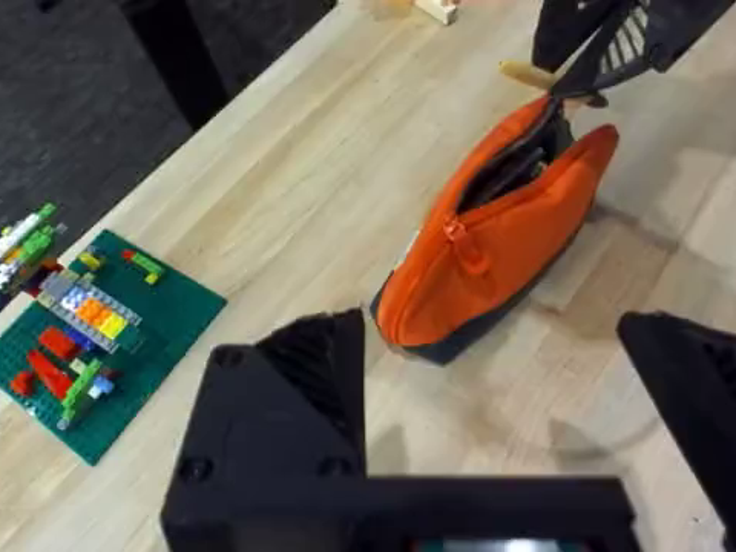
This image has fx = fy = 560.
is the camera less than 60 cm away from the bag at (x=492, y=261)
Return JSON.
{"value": true}
